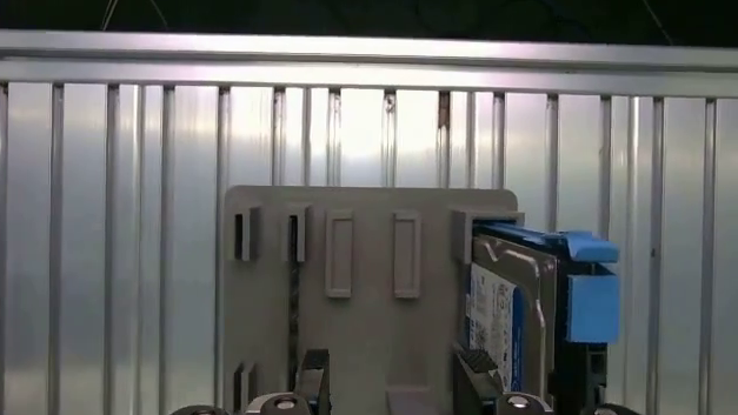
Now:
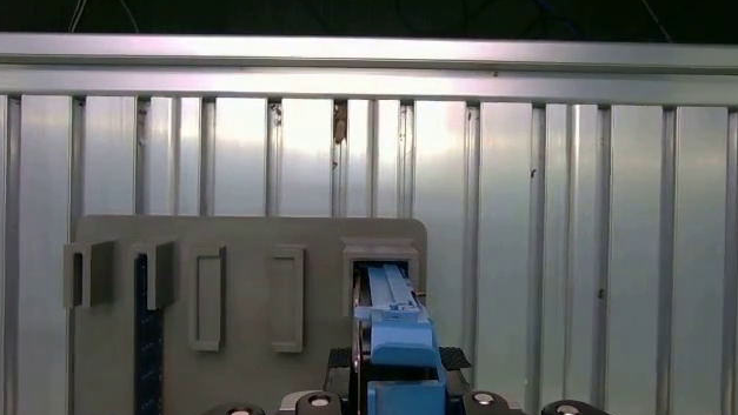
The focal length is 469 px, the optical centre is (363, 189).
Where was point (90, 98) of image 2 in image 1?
[233, 88]
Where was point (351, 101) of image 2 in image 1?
[453, 93]
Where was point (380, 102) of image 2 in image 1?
[477, 94]
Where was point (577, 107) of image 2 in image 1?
[636, 99]
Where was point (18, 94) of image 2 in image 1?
[172, 85]
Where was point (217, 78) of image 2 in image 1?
[341, 72]
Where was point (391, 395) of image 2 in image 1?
[584, 283]
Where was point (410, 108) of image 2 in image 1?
[500, 99]
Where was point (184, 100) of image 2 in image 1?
[313, 91]
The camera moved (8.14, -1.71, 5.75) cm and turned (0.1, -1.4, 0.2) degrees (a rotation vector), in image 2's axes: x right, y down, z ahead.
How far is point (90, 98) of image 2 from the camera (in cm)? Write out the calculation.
In image 1: (233, 88)
Lens distortion: small
Without the rotation = (233, 88) rotated by (-0.1, 1.4, -0.2) degrees = (245, 90)
Disparity in x = 245 - 90 = 155 px
Pixels from centre = 245 - 363 = -118 px
Depth = (focal length * move right - pixels from centre * move ahead) / disparity = (469 * 8.14 - (-118) * 5.75) / 155 = (3817.66 - (-678.5)) / 155 = 4496.16 / 155 = 29.0 cm
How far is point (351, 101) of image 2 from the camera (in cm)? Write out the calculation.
In image 1: (453, 93)
Lens distortion: small
Without the rotation = (453, 93) rotated by (-0.1, 1.4, -0.2) degrees = (465, 93)
Disparity in x = 465 - 351 = 114 px
Pixels from centre = 465 - 363 = 102 px
Depth = (focal length * move right - pixels from centre * move ahead) / disparity = (469 * 8.14 - 102 * 5.75) / 114 = (3817.66 - 586.5) / 114 = 3231.16 / 114 = 28.3 cm
